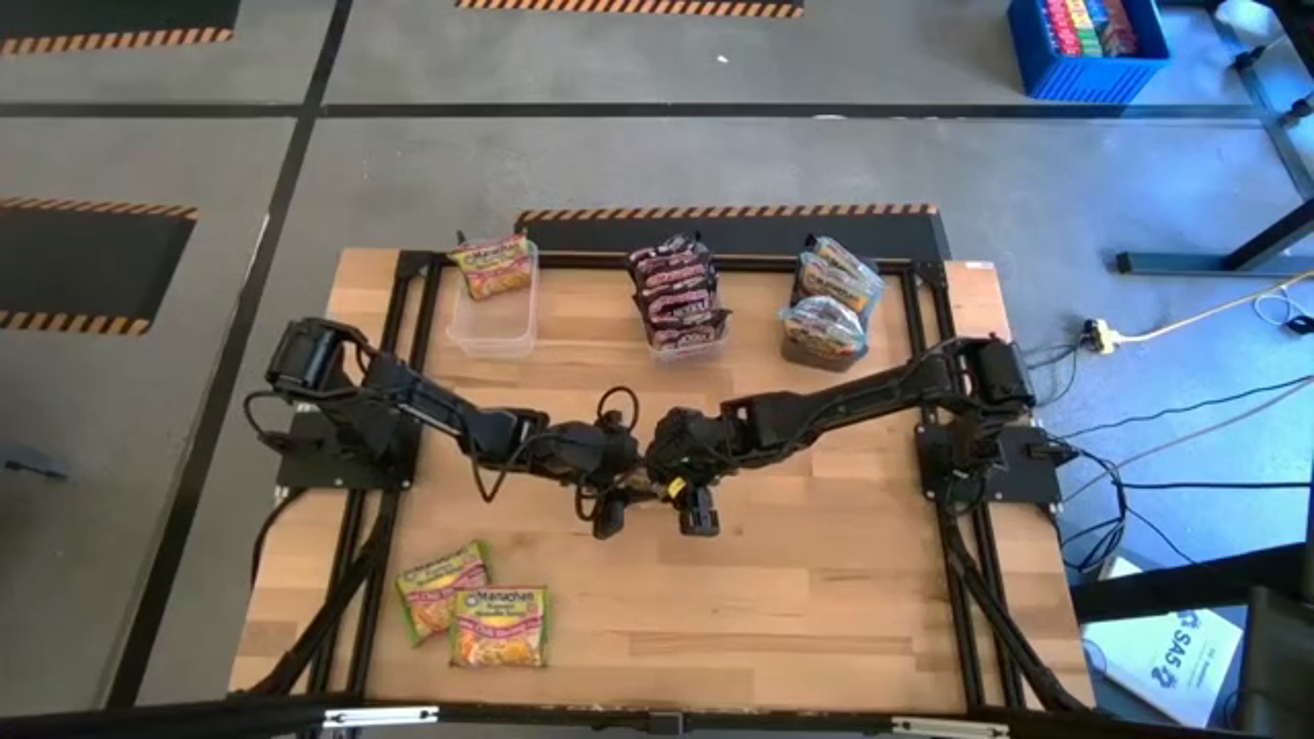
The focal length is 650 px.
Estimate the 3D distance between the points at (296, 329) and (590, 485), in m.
0.413
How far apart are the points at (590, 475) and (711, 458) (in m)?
0.183
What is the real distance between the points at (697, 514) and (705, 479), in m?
0.047
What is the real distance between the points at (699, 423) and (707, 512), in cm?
16.4
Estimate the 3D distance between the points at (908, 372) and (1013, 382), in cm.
10.6
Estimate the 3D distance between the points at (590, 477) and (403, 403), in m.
0.279
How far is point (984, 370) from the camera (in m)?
0.698
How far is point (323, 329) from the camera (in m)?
0.706
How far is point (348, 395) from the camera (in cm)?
68.9
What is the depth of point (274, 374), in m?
0.671
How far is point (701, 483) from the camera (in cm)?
88.0
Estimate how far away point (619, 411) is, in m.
0.960
